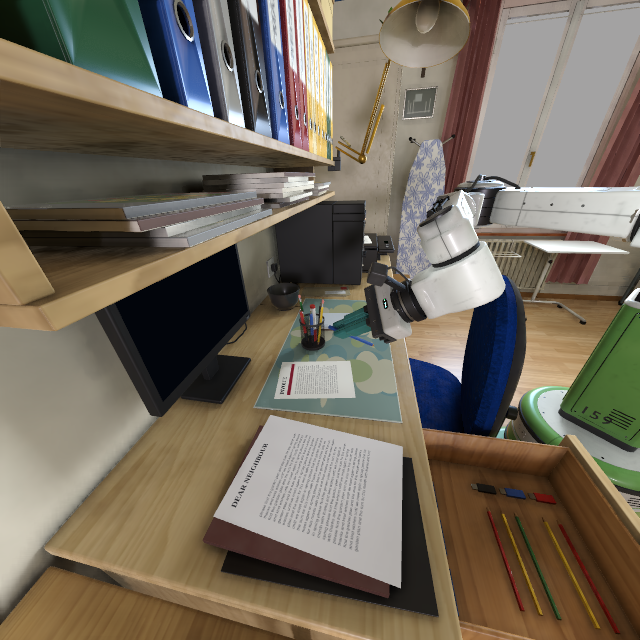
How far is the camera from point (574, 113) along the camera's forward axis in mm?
2033

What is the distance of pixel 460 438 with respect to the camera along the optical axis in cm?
61.5

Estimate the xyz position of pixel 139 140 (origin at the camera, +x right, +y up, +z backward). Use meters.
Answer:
(-0.226, 0.225, -0.311)

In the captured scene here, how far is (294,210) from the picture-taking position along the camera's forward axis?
609 millimetres

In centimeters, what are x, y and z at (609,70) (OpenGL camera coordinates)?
(219.5, 189.2, -188.8)

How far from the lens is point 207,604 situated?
1.541 feet

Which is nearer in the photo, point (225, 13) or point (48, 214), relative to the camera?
point (48, 214)

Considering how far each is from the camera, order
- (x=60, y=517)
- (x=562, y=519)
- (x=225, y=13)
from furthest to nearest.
(x=562, y=519)
(x=60, y=517)
(x=225, y=13)

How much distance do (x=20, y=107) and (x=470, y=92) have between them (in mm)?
2867

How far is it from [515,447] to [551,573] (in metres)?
0.218

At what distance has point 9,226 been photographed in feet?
0.450

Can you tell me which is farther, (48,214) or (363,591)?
(363,591)

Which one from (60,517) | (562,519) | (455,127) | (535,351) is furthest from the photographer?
(455,127)

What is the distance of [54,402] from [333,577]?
505 millimetres

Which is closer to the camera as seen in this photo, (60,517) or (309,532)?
(309,532)

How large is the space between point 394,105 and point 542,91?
152.6 centimetres

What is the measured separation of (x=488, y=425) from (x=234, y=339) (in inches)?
31.46

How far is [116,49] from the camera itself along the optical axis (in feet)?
0.596

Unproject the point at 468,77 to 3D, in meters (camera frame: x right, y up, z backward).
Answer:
(1.171, 1.912, -1.963)

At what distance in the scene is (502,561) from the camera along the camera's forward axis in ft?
1.620

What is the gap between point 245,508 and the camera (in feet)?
1.375

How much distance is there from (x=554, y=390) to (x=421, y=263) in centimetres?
183.1

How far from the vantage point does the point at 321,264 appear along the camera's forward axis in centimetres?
127.0
